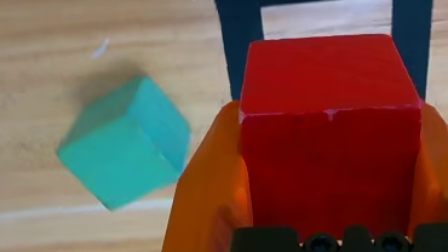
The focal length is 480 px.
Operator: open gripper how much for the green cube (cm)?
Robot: about 5.5 cm
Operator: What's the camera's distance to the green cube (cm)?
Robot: about 20.8 cm
